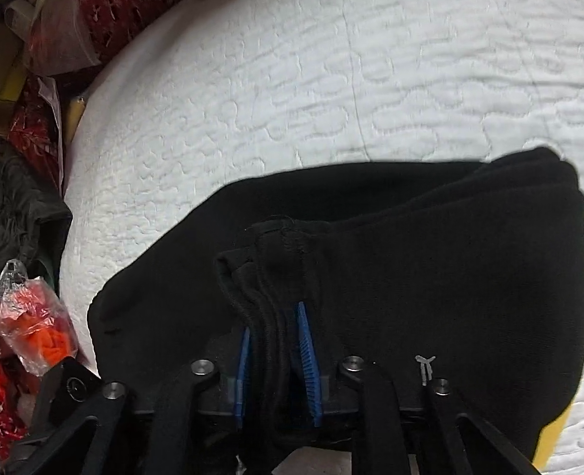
Camera distance of the white quilted mattress seen at (x=361, y=63)? Answer in a sentence. Answer: From the look of it, the white quilted mattress seen at (x=361, y=63) is 14.5cm from the camera.
How far is pixel (x=228, y=342) to the white quilted mattress seen at (x=361, y=63)? Answer in a sentence. Answer: The segment joining pixel (x=228, y=342) and the white quilted mattress seen at (x=361, y=63) has a length of 15.7cm.
what is distance of pixel (x=477, y=196) to the camera
Tell me briefly. Answer: Pixel (x=477, y=196) has a depth from the camera of 10.5cm.
Verify: pixel (x=437, y=274) has smaller depth from the camera than pixel (x=36, y=257). (yes/no) Answer: yes
Say how far pixel (x=452, y=117) is from pixel (x=477, y=196). Tell me briefly. Answer: Pixel (x=452, y=117) and pixel (x=477, y=196) sit about 4.1cm from each other.
